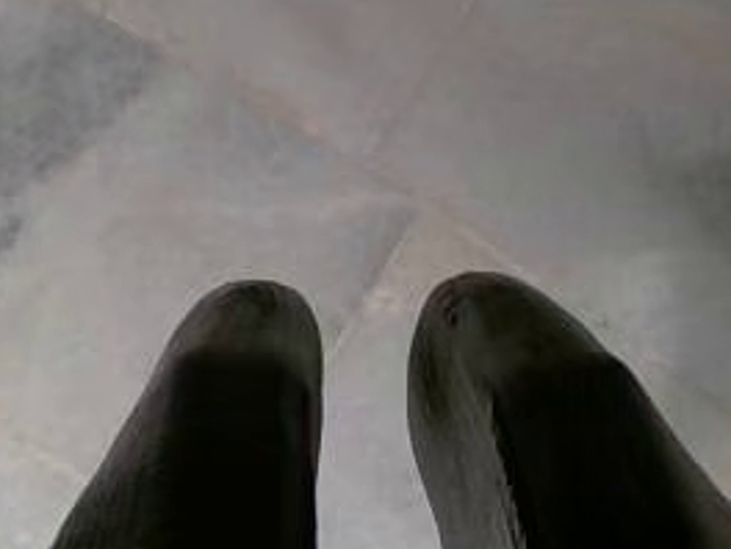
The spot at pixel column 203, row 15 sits 68 centimeters from the camera.
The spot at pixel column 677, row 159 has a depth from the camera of 66 centimeters.
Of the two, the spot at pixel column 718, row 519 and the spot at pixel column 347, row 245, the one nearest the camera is the spot at pixel column 718, row 519.
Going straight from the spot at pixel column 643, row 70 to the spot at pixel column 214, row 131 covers 26 centimeters.
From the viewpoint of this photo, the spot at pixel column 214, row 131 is 68 centimeters away.
